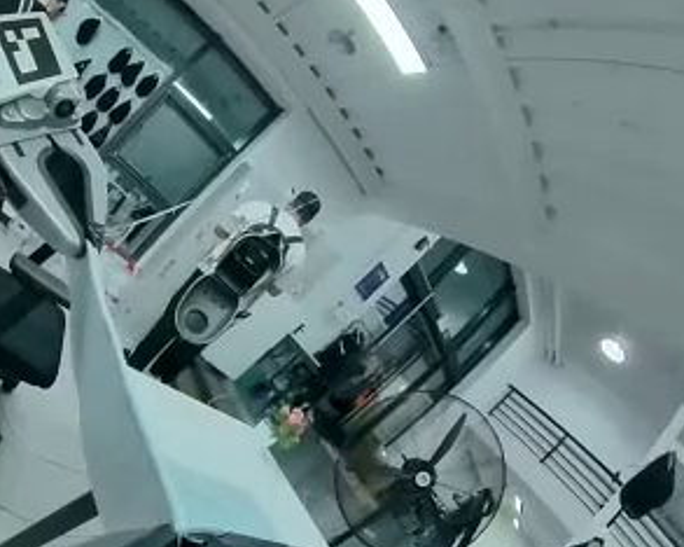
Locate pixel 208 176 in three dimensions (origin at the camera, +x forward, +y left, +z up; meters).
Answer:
(3.405, 1.241, 1.010)

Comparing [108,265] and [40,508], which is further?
[108,265]

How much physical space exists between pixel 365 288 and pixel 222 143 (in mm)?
2337

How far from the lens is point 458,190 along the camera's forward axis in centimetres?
324.5

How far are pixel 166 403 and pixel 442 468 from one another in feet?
4.537

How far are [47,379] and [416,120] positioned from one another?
3.023 meters

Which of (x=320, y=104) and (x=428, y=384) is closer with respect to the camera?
(x=320, y=104)

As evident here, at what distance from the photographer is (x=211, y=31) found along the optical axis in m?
3.096

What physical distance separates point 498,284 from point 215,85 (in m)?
5.560

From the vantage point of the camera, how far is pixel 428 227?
3.507m

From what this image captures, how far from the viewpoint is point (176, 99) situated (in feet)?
10.067

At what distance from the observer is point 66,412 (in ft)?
3.852

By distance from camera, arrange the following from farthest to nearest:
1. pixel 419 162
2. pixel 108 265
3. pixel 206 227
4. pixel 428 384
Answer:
1. pixel 428 384
2. pixel 419 162
3. pixel 206 227
4. pixel 108 265

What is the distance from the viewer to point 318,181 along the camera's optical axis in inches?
148.01

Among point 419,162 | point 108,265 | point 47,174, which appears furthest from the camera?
point 419,162

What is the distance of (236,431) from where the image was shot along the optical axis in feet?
2.835

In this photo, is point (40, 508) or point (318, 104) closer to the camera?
point (40, 508)

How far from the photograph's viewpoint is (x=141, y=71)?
2.805 metres

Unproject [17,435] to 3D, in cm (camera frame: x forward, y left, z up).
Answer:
(82.4, 115.2, -57.4)

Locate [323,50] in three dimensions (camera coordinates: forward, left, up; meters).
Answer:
(2.977, 0.029, 1.867)

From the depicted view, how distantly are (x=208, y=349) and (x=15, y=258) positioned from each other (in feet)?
9.069

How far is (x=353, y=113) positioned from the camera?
3480 mm

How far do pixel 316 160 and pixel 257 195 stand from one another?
30.70 inches
